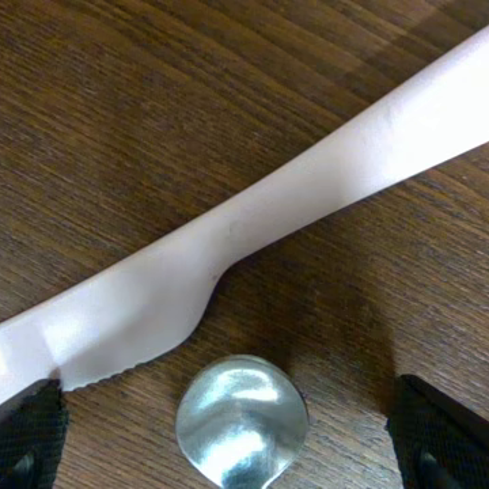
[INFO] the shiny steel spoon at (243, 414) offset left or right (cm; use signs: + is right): 0.3
